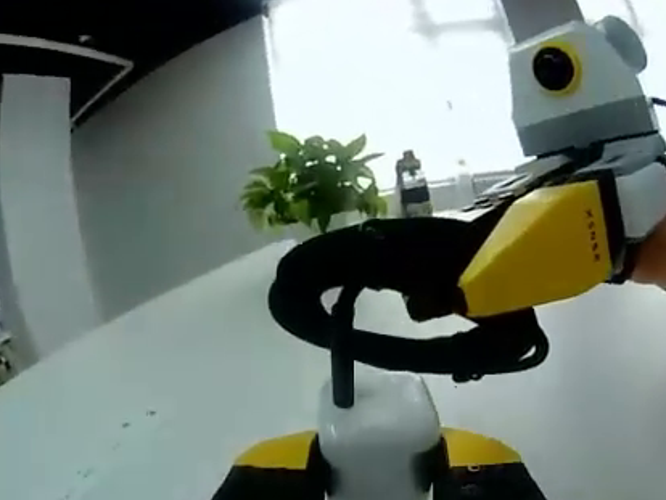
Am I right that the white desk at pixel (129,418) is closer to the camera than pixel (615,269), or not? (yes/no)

No

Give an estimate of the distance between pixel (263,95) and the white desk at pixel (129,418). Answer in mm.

2434mm

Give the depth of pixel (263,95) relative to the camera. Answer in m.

2.313m

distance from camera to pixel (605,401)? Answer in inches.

6.5in

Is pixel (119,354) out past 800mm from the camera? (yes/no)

No

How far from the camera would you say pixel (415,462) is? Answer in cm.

8.4cm

